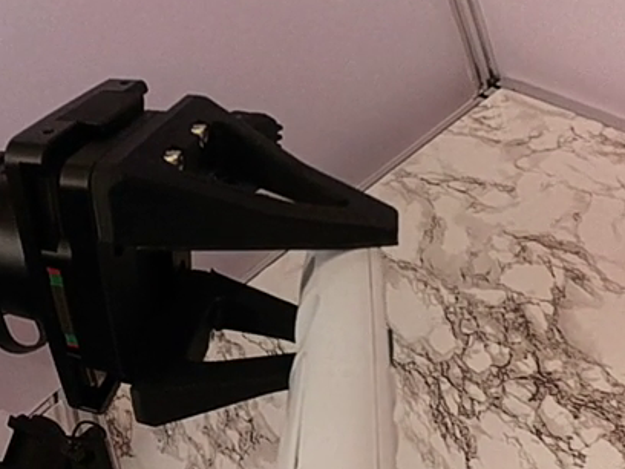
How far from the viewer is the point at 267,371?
0.161 m

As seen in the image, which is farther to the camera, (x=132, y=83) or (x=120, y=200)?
(x=132, y=83)

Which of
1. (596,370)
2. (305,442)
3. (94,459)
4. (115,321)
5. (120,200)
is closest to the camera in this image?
(305,442)

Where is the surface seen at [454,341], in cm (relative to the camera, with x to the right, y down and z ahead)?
(13.2, 9.8, 47.2)

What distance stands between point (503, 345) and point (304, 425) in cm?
39.2

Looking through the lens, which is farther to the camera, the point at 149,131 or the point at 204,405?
the point at 204,405

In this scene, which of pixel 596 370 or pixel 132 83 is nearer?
pixel 132 83

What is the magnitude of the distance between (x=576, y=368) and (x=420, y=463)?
0.154m

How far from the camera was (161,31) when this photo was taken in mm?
552

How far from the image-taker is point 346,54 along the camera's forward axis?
0.675 metres

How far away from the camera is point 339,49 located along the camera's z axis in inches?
26.27

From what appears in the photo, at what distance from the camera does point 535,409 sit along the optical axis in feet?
1.274

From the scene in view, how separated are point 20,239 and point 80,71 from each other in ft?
1.537

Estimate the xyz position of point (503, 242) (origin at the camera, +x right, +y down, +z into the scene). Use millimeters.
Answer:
(198, 7, 527)

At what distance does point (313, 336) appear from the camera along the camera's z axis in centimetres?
12.0

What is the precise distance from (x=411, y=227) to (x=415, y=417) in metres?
0.236

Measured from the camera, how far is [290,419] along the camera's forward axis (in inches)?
4.08

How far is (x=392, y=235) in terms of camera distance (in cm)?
14.6

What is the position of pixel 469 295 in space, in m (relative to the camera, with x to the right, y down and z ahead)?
(0.154, 0.058, 0.501)

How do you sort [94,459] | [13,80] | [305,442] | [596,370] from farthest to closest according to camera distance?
[94,459] > [13,80] > [596,370] > [305,442]

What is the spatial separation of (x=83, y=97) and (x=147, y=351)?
0.083 metres

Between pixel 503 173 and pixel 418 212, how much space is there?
11.2cm

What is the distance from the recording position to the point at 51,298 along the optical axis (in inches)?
5.46
